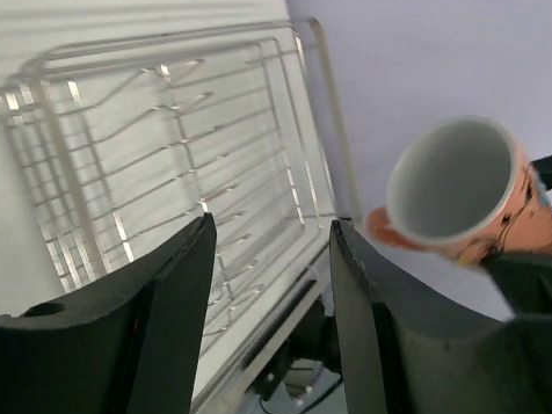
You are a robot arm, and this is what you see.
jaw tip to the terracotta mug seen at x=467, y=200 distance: 16.6 cm
